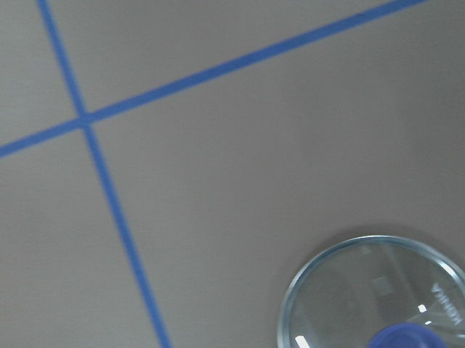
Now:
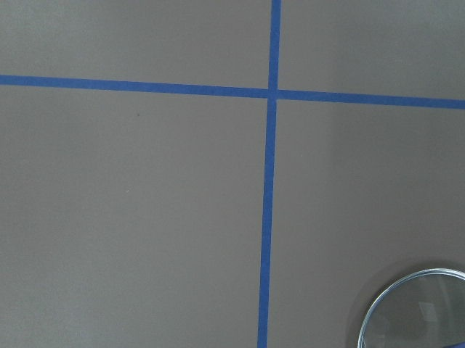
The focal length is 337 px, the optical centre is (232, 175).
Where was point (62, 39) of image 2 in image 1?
out of view
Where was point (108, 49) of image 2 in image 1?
out of view
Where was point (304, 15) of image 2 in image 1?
[147, 31]
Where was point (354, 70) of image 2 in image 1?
[219, 61]
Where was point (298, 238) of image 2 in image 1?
[233, 252]
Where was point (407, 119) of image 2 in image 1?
[295, 86]
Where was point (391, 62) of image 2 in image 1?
[255, 35]
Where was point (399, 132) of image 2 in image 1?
[293, 103]
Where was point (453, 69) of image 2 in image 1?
[325, 11]
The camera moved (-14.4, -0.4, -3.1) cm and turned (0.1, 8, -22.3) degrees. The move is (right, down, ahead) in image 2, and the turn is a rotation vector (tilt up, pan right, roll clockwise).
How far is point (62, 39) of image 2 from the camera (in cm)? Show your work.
Match in image 1: out of view, so can't triangulate
Depth ~ 34.8 cm
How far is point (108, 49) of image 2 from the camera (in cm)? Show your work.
Match in image 1: out of view, so can't triangulate
Depth ~ 34.9 cm
